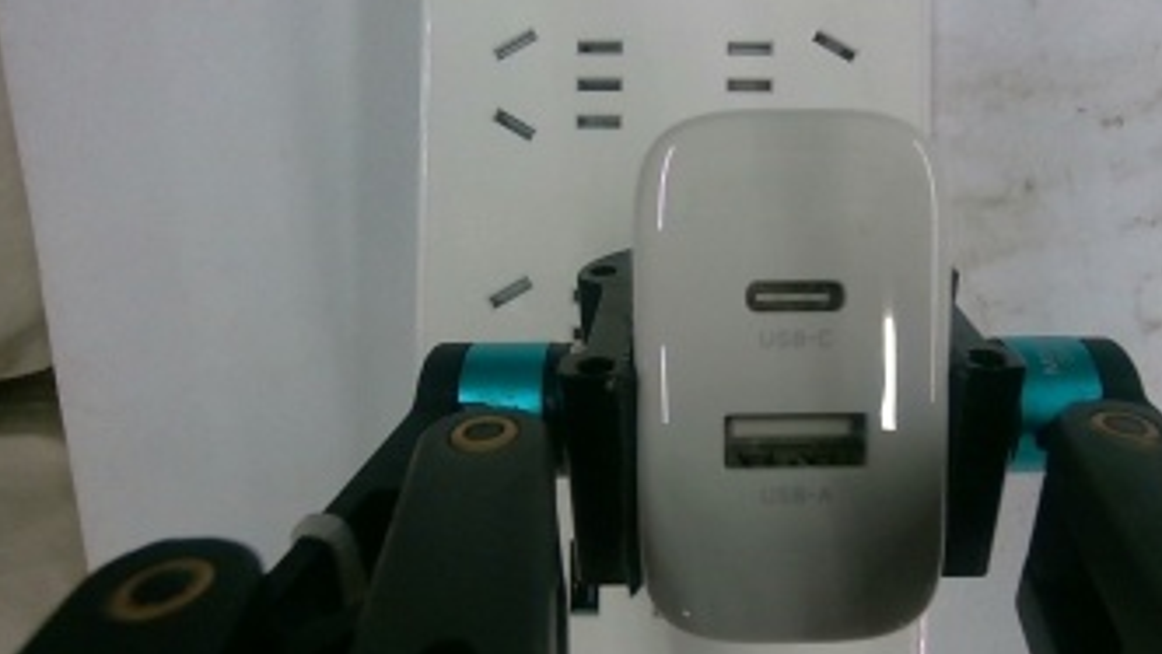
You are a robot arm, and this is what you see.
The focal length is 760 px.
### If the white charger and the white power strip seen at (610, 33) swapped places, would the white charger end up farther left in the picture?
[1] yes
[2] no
[1]

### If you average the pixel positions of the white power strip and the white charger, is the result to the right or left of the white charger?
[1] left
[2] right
[1]

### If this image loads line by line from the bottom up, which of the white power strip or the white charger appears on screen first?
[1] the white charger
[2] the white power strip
[1]

